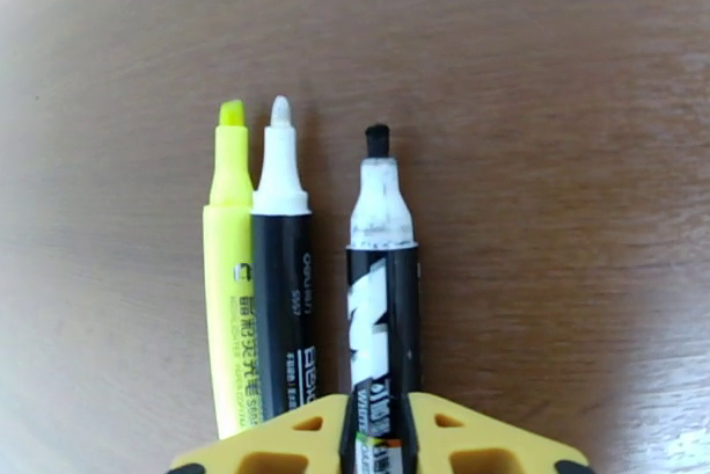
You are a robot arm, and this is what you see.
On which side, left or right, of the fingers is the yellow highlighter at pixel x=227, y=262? left
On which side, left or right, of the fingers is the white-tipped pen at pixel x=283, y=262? left
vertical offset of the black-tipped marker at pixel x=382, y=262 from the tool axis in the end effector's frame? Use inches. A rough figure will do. 1 in up
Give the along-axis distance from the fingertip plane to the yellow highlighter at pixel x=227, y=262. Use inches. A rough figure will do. approx. 1 in
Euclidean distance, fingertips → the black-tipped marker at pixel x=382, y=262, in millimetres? approx. 31 mm
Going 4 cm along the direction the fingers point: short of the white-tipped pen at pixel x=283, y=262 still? no
